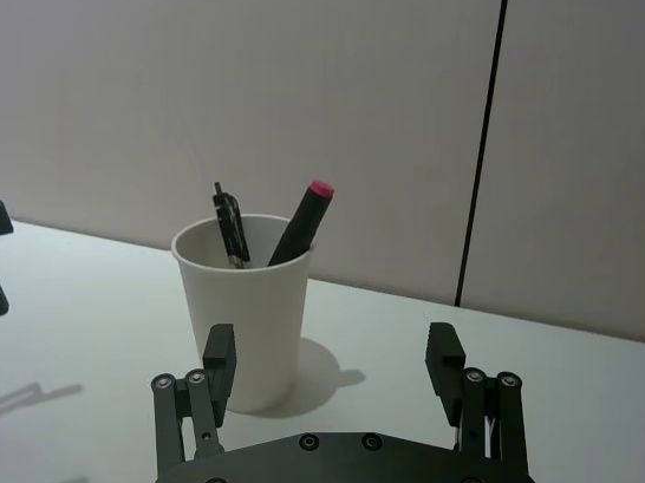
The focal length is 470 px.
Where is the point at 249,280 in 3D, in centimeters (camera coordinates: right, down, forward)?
(-4.0, 2.1, 25.5)

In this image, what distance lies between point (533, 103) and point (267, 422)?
12.06 inches

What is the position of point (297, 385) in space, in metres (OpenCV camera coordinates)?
(-0.019, 0.104, 0.336)

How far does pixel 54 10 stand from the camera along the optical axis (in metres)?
0.463

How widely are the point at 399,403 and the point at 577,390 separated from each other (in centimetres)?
13.3

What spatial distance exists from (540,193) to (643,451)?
7.66 inches

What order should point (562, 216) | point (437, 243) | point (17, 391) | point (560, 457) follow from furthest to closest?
point (437, 243), point (562, 216), point (17, 391), point (560, 457)

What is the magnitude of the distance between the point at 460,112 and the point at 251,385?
0.877 feet

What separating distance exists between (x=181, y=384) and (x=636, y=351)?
393mm

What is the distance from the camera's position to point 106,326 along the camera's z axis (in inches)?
15.44

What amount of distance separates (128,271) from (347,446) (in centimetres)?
42.7

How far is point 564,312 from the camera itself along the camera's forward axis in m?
0.420

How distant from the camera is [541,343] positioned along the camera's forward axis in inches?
15.56

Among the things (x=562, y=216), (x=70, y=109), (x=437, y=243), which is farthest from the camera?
(x=70, y=109)

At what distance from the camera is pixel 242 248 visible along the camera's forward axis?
1.047 feet

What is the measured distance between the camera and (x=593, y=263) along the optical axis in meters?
0.395

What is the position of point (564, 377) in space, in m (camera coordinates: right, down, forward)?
(0.182, 0.103, 0.357)

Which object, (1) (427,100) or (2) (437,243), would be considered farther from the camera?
(2) (437,243)

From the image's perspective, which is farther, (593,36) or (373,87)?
(373,87)

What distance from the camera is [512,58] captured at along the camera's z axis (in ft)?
1.166

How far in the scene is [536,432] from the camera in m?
0.305

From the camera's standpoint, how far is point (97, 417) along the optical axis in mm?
298
